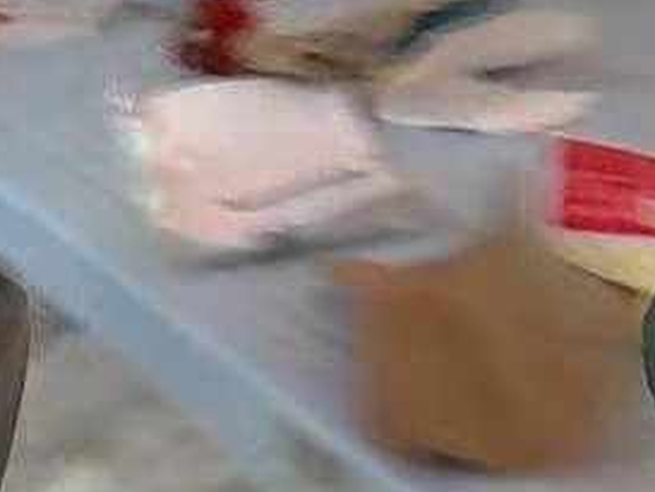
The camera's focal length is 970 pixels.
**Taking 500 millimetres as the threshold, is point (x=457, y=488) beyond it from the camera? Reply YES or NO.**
NO

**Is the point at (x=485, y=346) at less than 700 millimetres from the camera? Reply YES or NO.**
YES

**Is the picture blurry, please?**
Yes, the picture is quite blurry.

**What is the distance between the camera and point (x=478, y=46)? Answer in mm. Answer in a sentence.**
Point (x=478, y=46) appears at a camera distance of 491 millimetres.

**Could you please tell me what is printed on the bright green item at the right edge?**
The brightly coloured item at the right edge is actually red, not green, and no print can be made out on it.

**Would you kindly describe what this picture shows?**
It is a blurred close view of a greyish surface holding a pale pinkish-white item, a brown item and some red and cream pieces, with a light blue-grey edge running diagonally across the lower left.

